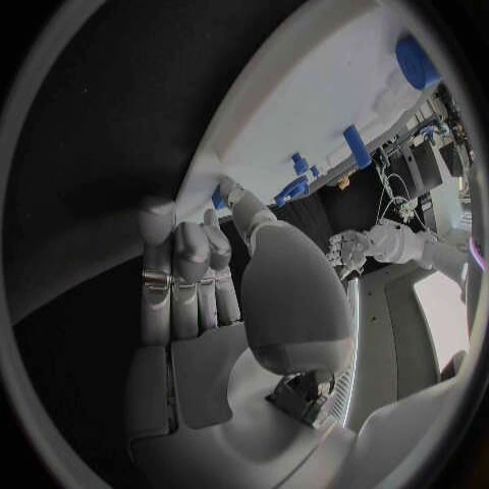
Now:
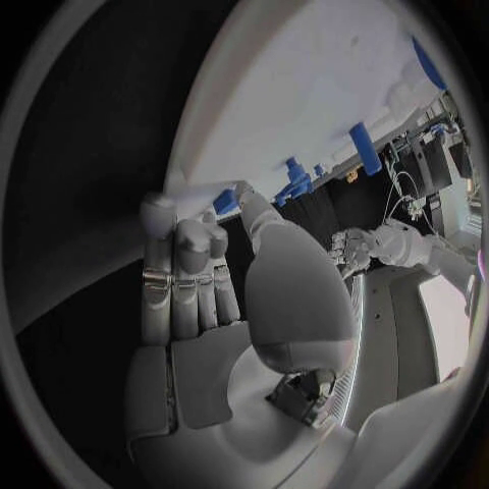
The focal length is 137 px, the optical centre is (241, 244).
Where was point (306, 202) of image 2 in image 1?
[299, 209]
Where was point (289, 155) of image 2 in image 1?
[294, 151]
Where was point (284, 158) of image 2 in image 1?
[290, 153]
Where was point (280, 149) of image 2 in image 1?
[289, 143]
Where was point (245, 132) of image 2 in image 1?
[268, 123]
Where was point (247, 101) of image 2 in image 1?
[276, 98]
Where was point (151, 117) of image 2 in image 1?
[192, 101]
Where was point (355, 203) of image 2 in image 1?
[348, 208]
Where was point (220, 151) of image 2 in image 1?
[249, 136]
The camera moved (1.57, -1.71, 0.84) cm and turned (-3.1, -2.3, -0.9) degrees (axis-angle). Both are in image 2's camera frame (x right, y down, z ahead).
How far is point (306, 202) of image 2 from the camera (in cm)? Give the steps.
Match in image 1: (299, 209)
Lens distortion: too large to triangulate
Depth ~ 140.7 cm
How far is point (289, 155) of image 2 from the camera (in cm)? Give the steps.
Match in image 1: (294, 151)
Lens distortion: too large to triangulate
Depth ~ 9.1 cm
